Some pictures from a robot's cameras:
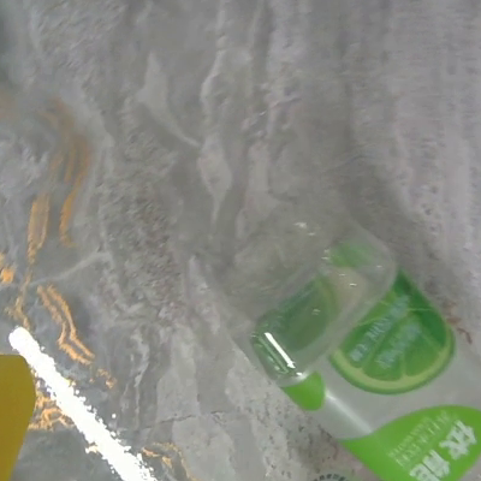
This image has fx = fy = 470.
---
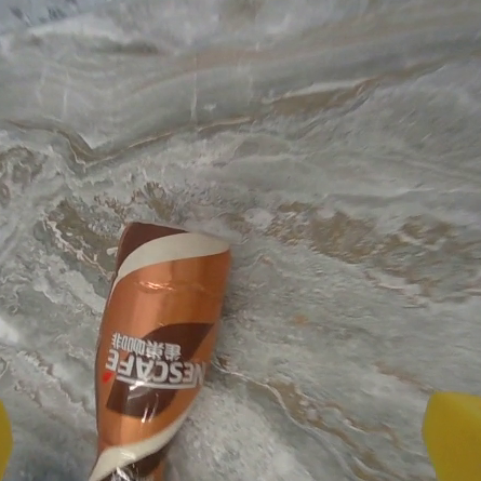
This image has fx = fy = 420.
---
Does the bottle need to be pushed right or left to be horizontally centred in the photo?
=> right
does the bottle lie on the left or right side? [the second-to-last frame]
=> right
